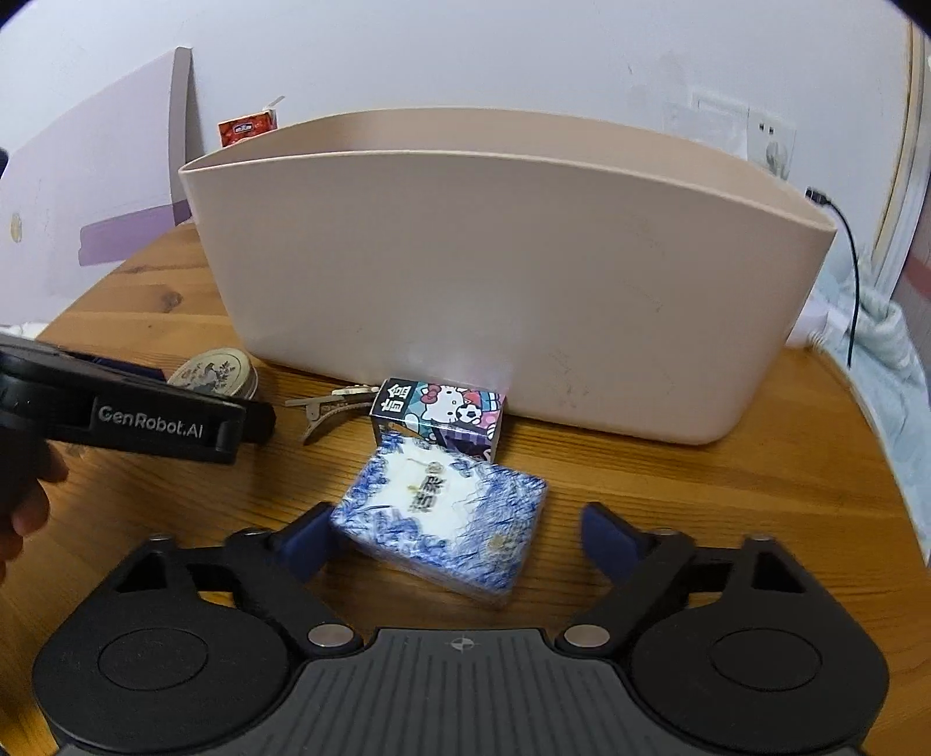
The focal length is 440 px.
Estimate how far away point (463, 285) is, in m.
0.145
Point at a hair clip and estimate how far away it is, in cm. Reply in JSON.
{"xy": [331, 407], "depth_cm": 19.3}
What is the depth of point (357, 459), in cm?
18.3
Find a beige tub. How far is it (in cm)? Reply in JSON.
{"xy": [500, 279], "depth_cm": 13.9}
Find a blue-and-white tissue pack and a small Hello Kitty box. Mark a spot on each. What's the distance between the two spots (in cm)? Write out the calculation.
Blue-and-white tissue pack: at (441, 523), depth: about 13.8 cm
Small Hello Kitty box: at (440, 416), depth: about 17.0 cm
Gap in the image plane: about 3.4 cm
Depth gap = 17.0 - 13.8 = 3.2 cm
Total distance = sqrt(gap in the image plane^2 + depth gap^2) = sqrt(3.4^2 + 3.2^2) = 4.7 cm
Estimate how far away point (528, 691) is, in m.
0.046
